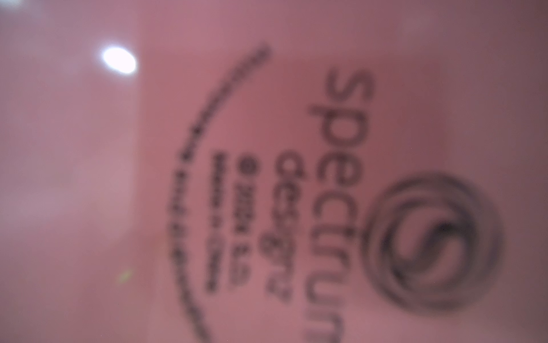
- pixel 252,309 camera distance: 4.4 centimeters
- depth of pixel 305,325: 4.4 centimeters
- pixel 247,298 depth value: 4.4 centimeters
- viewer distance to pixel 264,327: 4.4 centimeters
